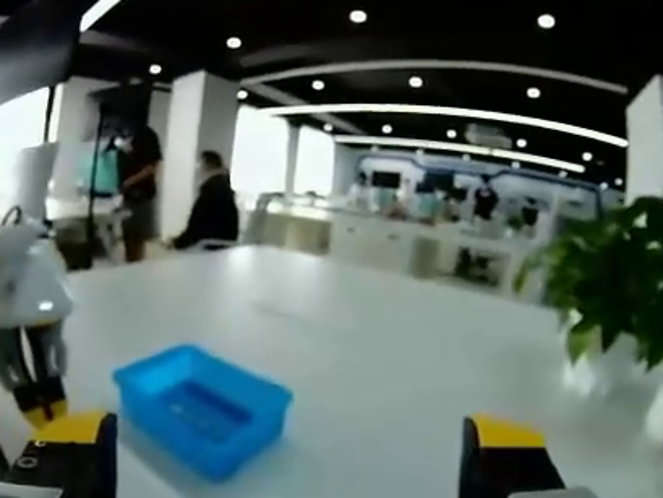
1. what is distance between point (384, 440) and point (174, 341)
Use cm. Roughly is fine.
Close to 36 cm.
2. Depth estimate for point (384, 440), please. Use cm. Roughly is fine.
About 35 cm from the camera.
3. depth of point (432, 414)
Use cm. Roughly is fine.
It's roughly 40 cm from the lens.
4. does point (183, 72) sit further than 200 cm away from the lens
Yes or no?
yes
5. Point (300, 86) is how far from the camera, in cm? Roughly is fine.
Somewhere near 467 cm.
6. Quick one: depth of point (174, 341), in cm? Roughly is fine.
I'd say 50 cm.
